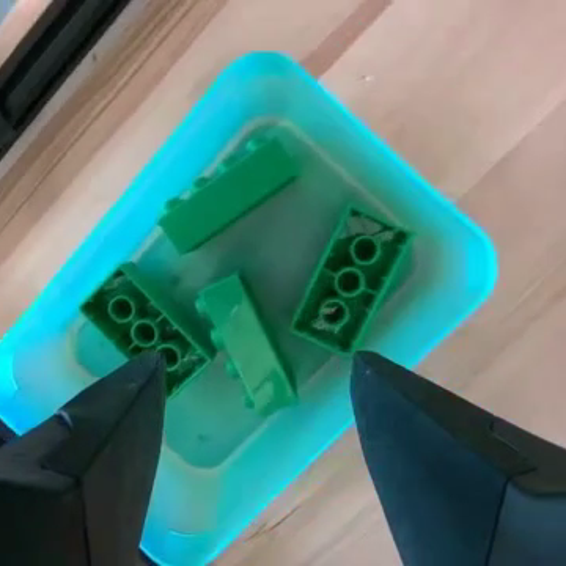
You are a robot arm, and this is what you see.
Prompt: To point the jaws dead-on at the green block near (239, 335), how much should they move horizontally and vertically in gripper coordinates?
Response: Left: 0.1 inches / down: 1.9 inches.

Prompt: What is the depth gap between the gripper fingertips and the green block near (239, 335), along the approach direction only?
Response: Roughly 4.7 inches.

